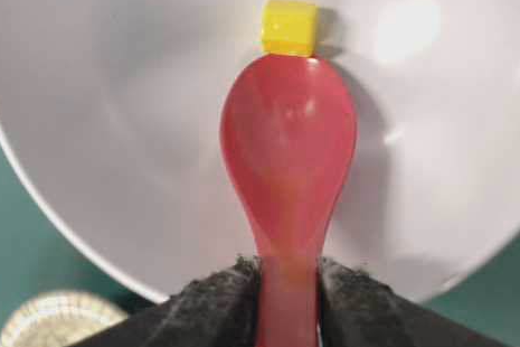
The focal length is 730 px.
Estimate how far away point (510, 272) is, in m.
0.236
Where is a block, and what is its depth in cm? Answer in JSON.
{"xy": [289, 27], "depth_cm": 20.5}
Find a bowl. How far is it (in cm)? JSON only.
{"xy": [508, 181], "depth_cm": 17.8}
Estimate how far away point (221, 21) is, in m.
0.222
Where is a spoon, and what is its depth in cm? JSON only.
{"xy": [289, 138], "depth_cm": 18.8}
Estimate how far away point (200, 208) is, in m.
0.209
